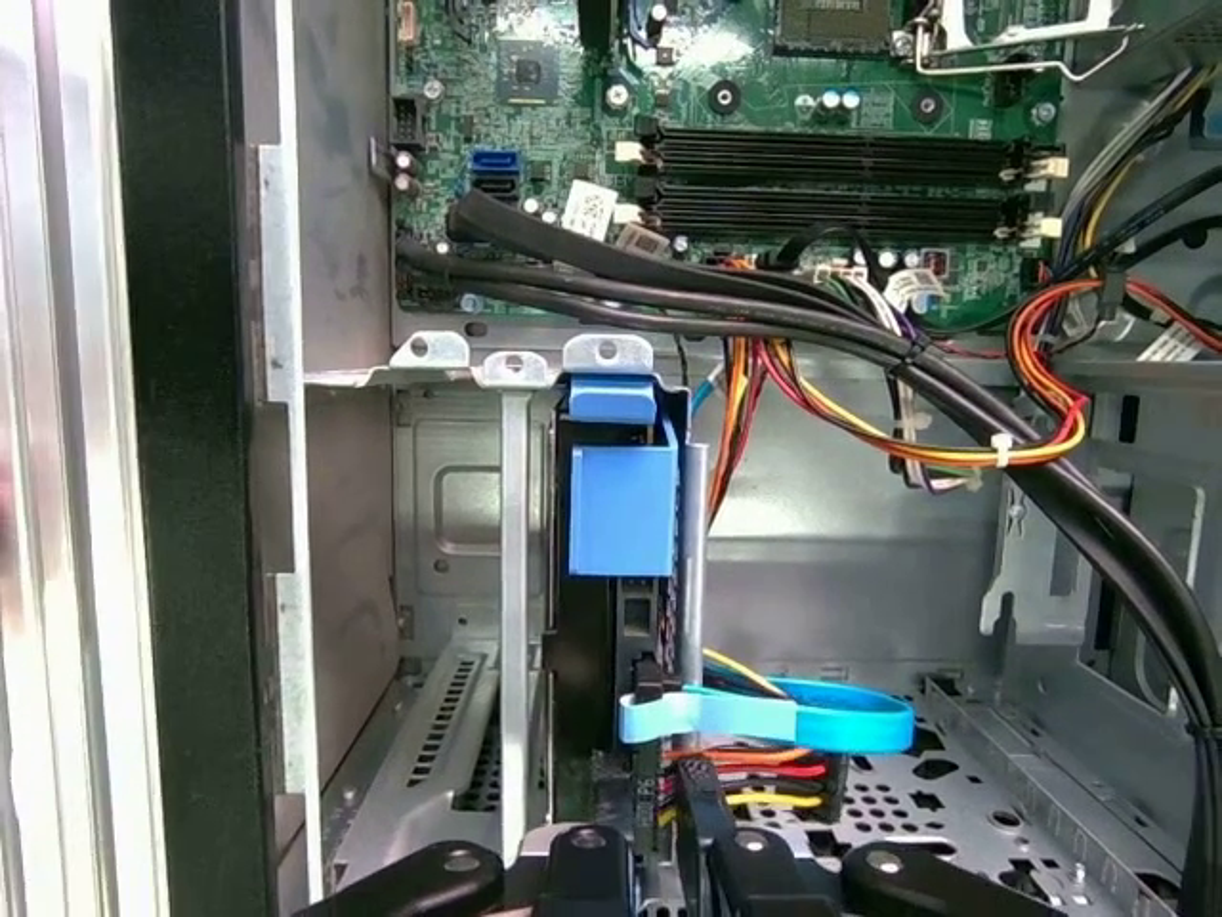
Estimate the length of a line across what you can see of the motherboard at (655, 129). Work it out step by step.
Physical span ≈ 23.3 cm
Edge pixels: (390, 96), (1046, 178)
Span in the image = √((1046 − 390)² + (178 − 96)²) = 661 px
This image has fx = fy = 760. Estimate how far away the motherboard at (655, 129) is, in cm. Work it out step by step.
Depth = focal length × physical span ÷ span in the image = 760 × 23.3 ÷ 661 = 26.8 cm
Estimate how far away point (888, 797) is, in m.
0.239
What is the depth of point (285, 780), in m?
0.146
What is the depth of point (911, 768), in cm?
25.7
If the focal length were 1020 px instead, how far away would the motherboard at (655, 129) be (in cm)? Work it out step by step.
Depth = focal length × physical span ÷ span in the image = 1020 × 23.3 ÷ 661 = 36.0 cm
